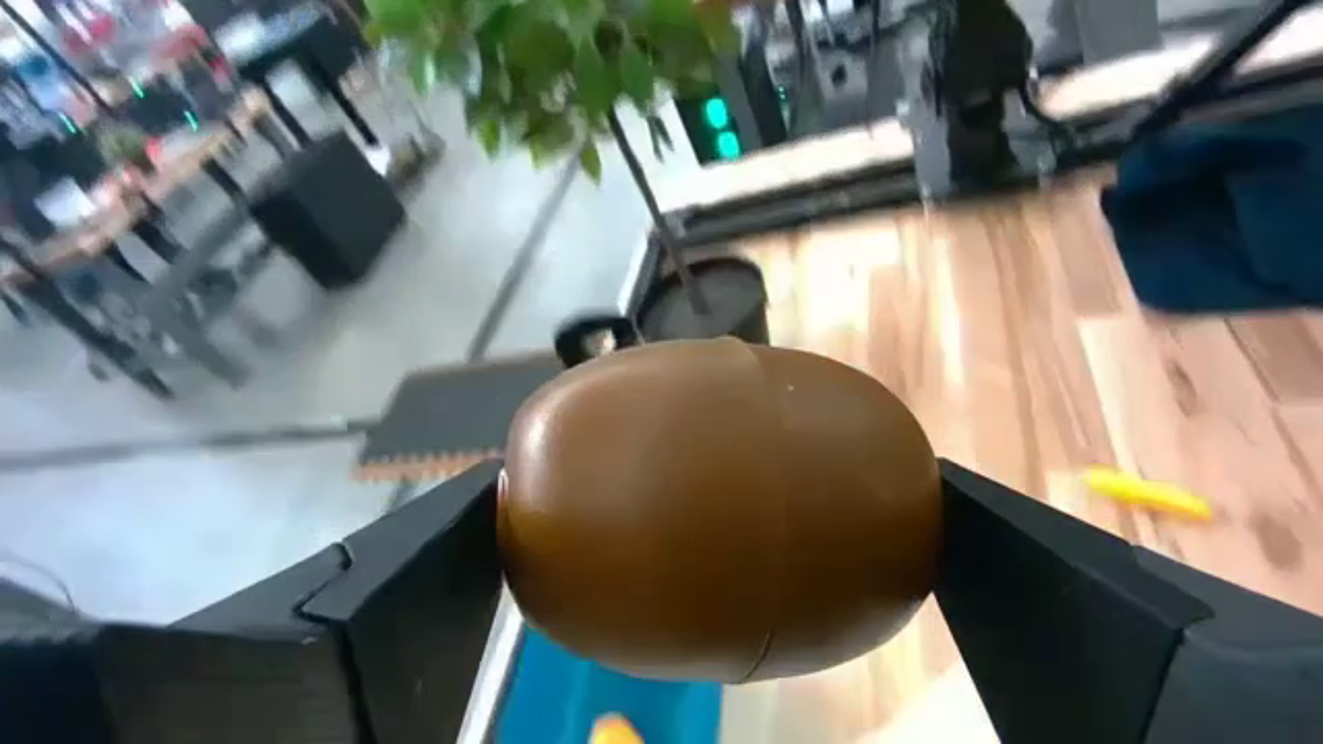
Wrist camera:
The brown egg-shaped kiwi at [718, 528] has a width of 5.8 cm.
